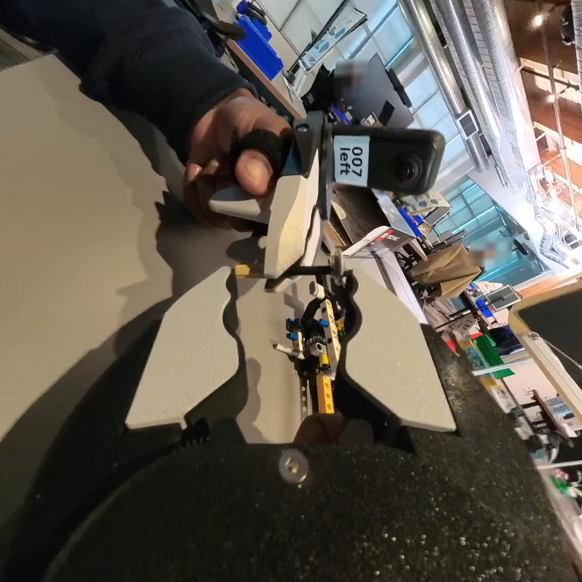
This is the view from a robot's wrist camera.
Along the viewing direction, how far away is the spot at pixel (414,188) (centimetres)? Maybe 19.9 cm.
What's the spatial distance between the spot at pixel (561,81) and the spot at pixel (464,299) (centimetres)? roughly 324.3 cm
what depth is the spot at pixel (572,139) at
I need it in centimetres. Roughly 384.1 cm.
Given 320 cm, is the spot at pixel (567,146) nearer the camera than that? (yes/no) No.
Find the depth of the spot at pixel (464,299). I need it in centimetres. The camera is 399.0 cm from the spot at pixel (464,299).
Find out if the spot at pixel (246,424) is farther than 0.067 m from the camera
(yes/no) Yes.
